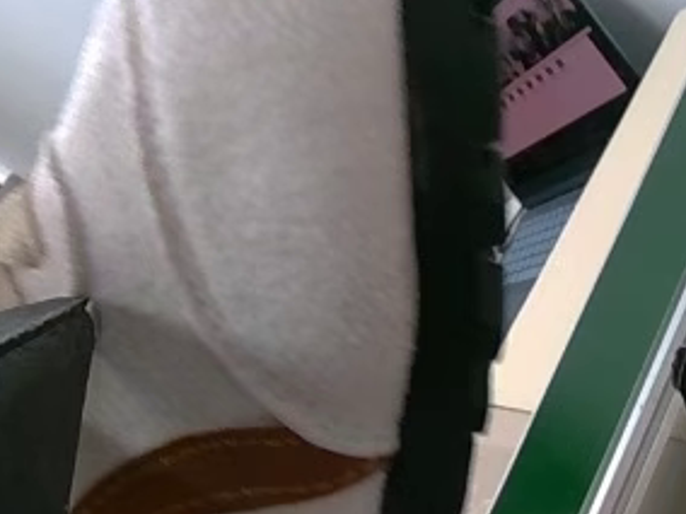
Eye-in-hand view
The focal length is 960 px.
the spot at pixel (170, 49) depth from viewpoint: 9.4 centimetres
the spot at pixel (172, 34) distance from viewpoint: 9.4 centimetres
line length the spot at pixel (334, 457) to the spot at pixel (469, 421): 1.6 centimetres
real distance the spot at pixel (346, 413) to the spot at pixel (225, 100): 3.5 centimetres
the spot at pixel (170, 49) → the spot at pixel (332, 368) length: 3.5 centimetres
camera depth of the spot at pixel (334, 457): 10.4 centimetres
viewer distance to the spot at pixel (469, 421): 10.0 centimetres
